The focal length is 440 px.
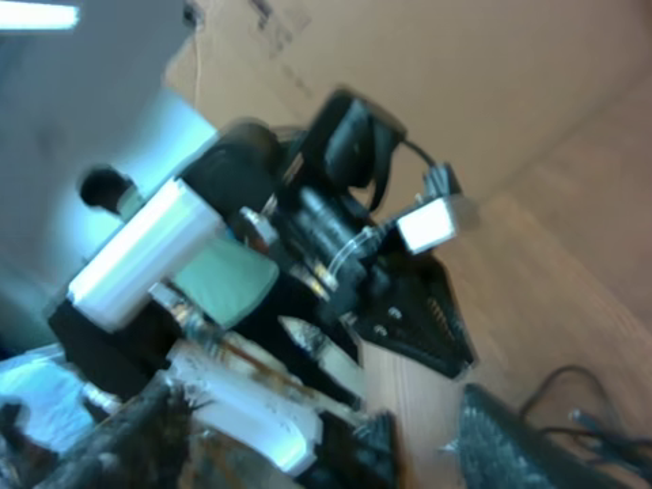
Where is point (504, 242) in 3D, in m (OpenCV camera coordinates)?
(0.329, -0.004, 0.806)

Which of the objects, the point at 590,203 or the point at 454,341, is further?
the point at 590,203

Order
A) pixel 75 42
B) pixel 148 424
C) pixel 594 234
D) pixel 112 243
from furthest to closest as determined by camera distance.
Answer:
pixel 75 42
pixel 594 234
pixel 112 243
pixel 148 424

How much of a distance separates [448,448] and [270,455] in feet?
0.778

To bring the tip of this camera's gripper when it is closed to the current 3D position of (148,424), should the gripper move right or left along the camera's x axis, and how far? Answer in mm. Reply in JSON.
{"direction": "left", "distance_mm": 30}

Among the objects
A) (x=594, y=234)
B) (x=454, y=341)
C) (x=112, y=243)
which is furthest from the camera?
(x=594, y=234)

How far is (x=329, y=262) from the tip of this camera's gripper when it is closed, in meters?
0.249

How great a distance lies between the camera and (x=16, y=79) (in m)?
3.272

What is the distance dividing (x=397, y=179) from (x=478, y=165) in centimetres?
18.3

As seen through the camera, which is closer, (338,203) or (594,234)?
(338,203)

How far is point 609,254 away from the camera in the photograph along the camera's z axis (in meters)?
0.610

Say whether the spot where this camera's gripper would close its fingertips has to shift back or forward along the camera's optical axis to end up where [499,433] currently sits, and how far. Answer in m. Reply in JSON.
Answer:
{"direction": "back", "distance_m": 0.026}

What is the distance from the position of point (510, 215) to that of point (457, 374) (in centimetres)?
62.2

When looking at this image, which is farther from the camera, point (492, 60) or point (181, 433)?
point (492, 60)

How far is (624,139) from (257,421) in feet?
2.497

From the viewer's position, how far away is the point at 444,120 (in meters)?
0.933

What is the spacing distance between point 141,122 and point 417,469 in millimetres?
3442

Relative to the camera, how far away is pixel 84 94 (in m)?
3.318

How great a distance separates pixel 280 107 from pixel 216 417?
649 millimetres

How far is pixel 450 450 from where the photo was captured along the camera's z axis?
574mm

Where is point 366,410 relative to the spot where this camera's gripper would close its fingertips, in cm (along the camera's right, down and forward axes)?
(6.8, 25.1, 66.0)

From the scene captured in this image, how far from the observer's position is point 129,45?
3.181 metres

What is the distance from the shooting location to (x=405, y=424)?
66.4 centimetres

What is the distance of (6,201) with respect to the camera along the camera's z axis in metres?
3.645

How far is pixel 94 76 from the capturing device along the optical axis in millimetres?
3269

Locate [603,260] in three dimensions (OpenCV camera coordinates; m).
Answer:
(0.391, 0.022, 0.612)

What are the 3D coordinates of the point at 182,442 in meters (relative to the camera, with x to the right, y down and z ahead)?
(-0.028, 0.039, 0.086)
